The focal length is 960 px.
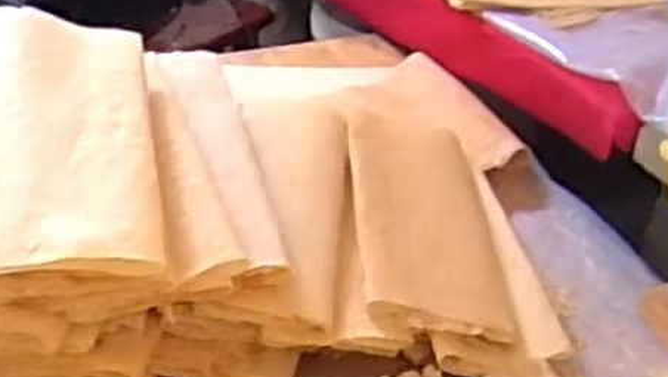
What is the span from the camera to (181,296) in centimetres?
65.4

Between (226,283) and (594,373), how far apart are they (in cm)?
30.1

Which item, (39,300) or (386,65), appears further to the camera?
(386,65)

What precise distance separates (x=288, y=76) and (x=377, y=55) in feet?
0.439

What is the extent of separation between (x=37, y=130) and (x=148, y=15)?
3.488 ft

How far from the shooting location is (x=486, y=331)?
28.98 inches

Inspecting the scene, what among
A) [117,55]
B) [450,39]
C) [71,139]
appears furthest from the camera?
[450,39]

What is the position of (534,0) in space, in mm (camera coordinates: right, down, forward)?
(235, -220, 1116)

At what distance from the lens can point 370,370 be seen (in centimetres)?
74.8

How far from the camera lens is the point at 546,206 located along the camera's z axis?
3.137ft

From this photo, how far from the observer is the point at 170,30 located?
170.8 centimetres

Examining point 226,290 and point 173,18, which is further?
point 173,18

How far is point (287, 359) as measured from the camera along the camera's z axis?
72.5cm

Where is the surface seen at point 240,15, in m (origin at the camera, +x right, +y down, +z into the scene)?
(-0.157, -0.294, 1.671)

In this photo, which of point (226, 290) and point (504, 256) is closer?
point (226, 290)

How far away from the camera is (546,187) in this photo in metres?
0.975

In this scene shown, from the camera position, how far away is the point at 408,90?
1.131 metres

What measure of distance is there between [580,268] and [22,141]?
0.493 meters

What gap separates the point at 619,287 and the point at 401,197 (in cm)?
21.3

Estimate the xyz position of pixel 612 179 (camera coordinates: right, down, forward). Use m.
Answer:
(0.331, -0.011, 1.116)

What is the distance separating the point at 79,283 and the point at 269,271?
0.435 feet

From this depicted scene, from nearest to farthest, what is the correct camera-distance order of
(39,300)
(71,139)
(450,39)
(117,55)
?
1. (39,300)
2. (71,139)
3. (117,55)
4. (450,39)

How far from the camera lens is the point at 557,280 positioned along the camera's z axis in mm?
873
